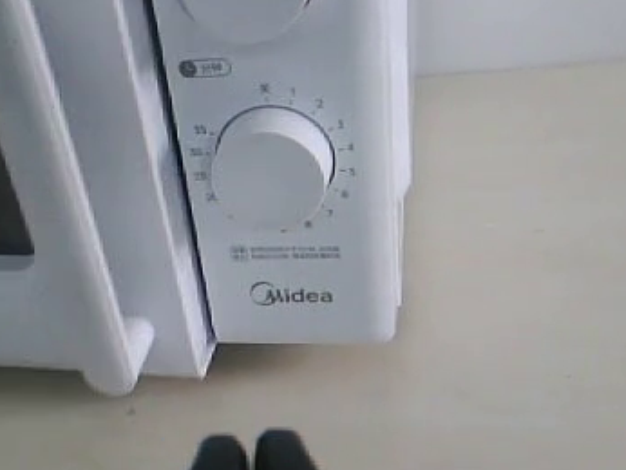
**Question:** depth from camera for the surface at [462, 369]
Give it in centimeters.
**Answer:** 39.2cm

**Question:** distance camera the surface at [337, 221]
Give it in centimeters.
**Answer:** 35.6cm

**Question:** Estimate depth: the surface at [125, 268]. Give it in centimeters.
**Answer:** 35.3cm

